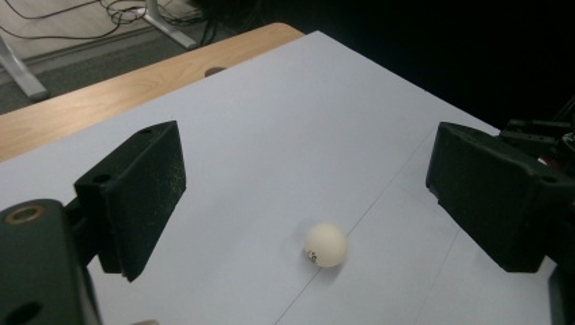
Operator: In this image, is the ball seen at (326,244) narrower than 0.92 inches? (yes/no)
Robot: no
